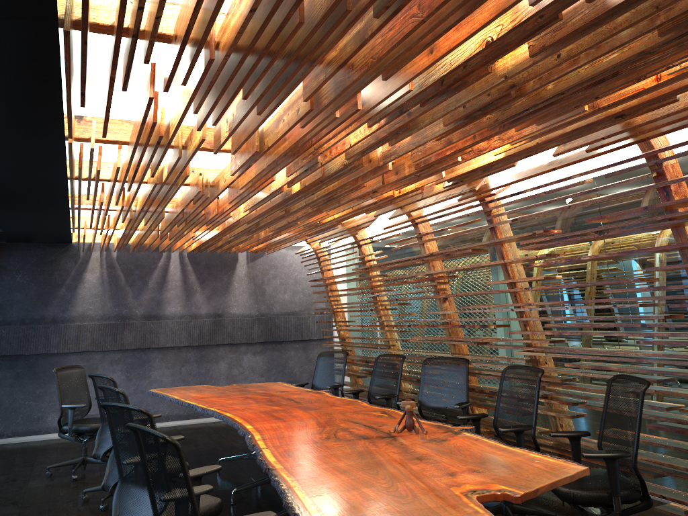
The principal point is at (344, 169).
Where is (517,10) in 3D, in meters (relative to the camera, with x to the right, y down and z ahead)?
(0.75, -0.69, 2.56)

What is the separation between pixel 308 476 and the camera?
11.2 feet

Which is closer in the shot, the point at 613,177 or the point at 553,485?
the point at 553,485

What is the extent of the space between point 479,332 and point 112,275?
6253mm

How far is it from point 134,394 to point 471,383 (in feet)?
19.6

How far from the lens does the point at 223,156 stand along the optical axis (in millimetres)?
6872

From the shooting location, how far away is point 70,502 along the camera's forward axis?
585cm

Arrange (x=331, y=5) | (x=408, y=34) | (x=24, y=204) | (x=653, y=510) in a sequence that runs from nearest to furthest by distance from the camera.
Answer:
(x=331, y=5) → (x=408, y=34) → (x=653, y=510) → (x=24, y=204)

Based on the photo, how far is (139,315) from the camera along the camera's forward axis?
401 inches

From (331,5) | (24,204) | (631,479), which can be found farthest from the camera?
(24,204)

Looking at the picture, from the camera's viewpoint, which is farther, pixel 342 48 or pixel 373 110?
pixel 373 110

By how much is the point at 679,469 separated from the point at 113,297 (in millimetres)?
8626

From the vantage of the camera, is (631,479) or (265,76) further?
(631,479)

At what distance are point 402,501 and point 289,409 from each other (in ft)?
10.6

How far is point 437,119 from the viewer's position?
3784 millimetres

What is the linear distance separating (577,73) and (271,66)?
1677mm

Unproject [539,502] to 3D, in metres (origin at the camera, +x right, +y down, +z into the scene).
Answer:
(1.77, 3.02, 5.34)

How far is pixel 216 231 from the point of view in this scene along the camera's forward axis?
839cm

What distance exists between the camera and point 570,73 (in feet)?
10.8

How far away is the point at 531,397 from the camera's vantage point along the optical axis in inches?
195

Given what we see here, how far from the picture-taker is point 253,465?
7.06 meters

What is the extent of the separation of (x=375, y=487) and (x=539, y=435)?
334 cm

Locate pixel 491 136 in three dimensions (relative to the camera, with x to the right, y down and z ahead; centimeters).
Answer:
(106, -24, 423)
